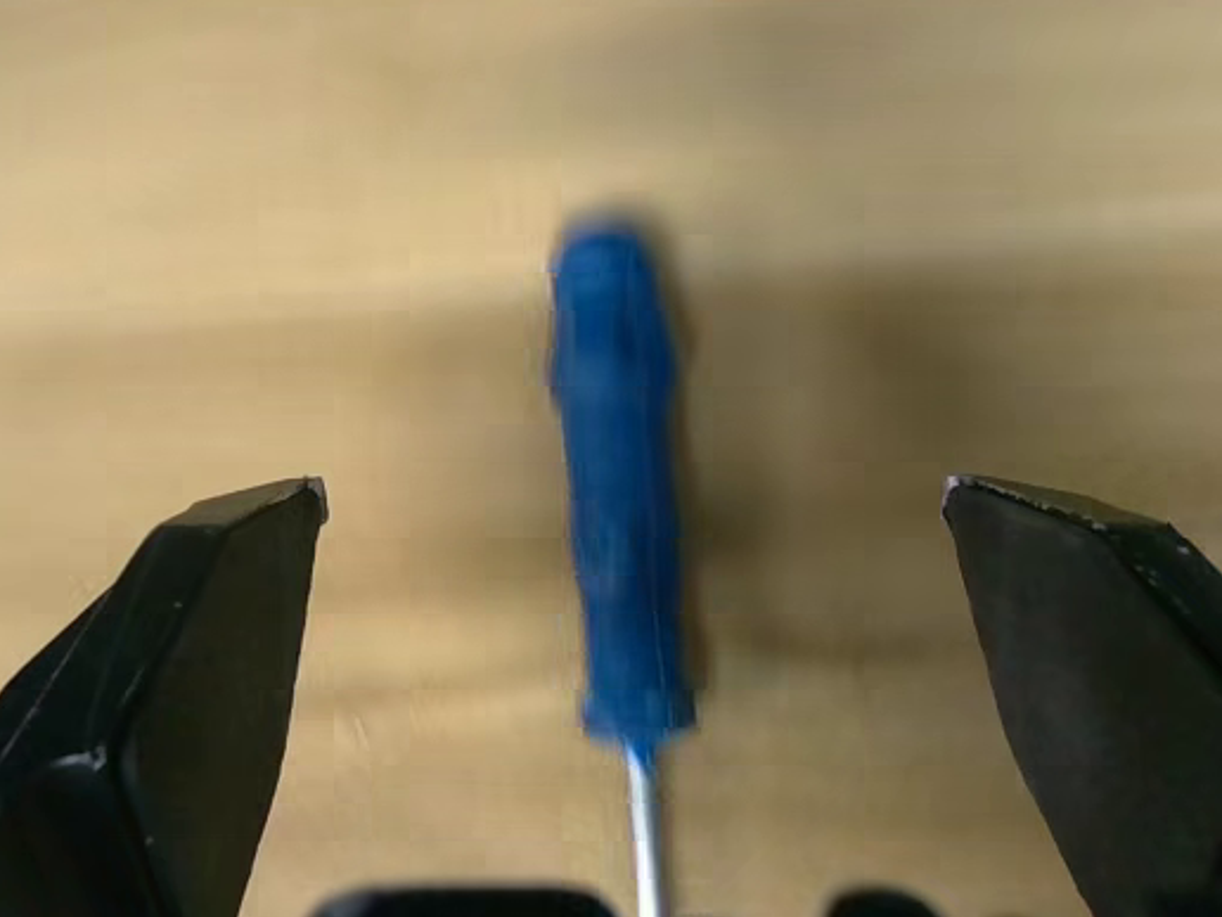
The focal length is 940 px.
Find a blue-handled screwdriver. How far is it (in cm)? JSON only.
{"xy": [612, 340], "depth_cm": 16.0}
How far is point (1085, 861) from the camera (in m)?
0.077
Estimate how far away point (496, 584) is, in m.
0.163
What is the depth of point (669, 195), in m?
0.181
